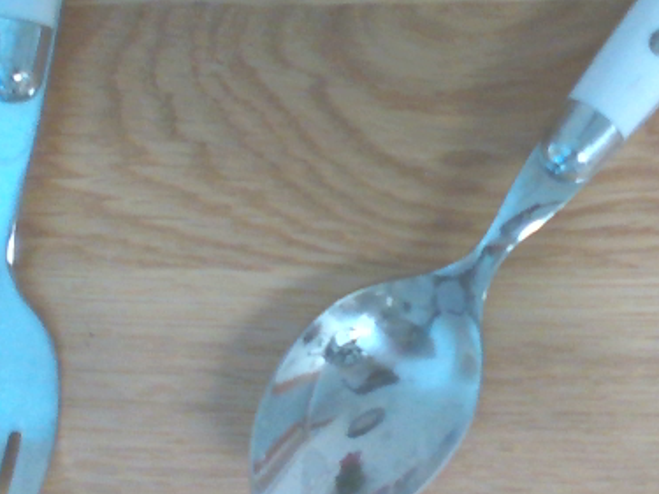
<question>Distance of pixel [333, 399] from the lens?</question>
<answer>I'd estimate 18.4 cm.</answer>
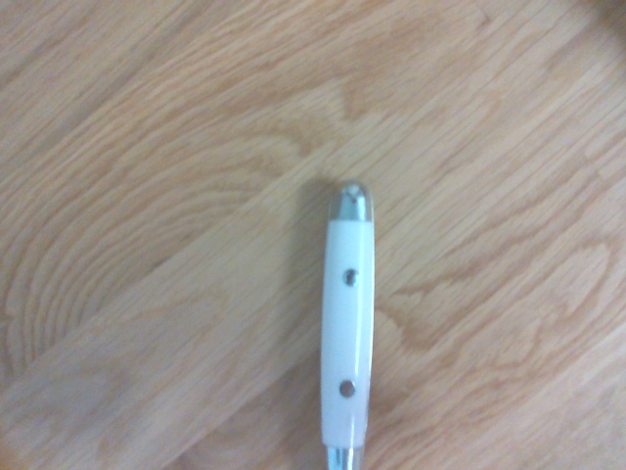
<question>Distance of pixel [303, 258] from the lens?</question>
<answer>I'd estimate 18.8 cm.</answer>
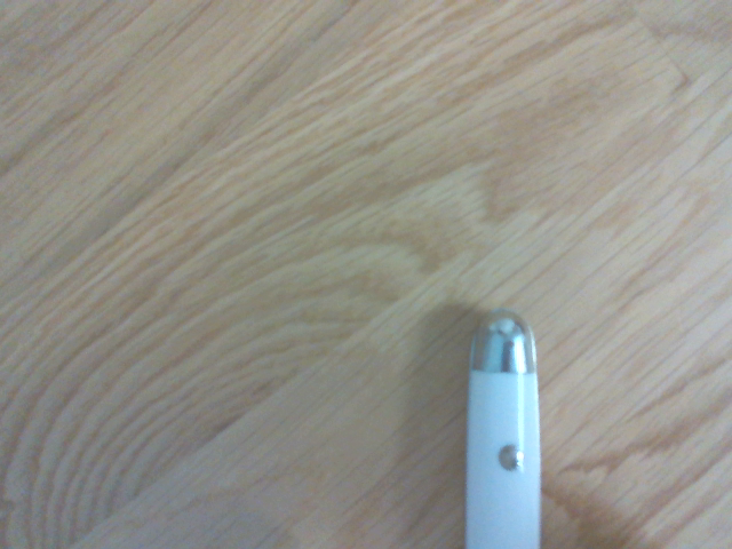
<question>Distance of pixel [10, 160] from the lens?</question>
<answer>I'd estimate 15.3 cm.</answer>
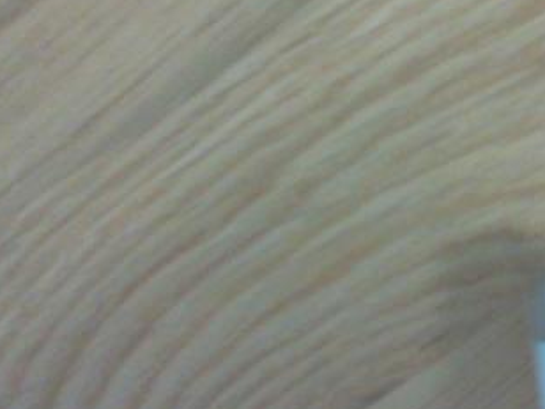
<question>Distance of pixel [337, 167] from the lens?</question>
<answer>I'd estimate 14.9 cm.</answer>
